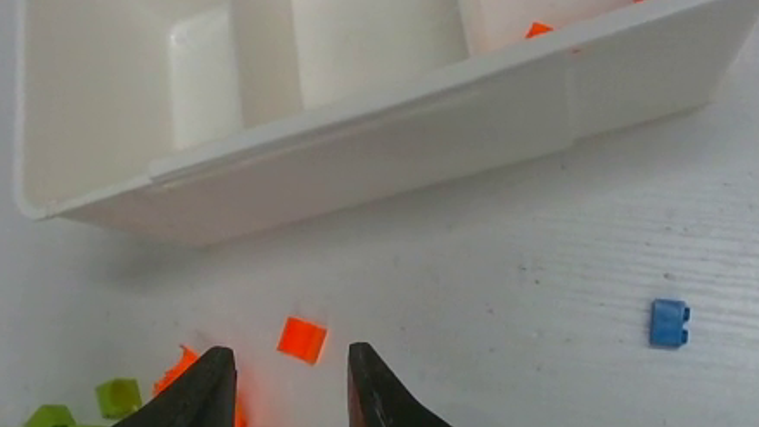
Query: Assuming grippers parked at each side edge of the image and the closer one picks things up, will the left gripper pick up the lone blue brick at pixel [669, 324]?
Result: No.
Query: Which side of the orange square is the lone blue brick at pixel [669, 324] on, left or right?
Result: Right.
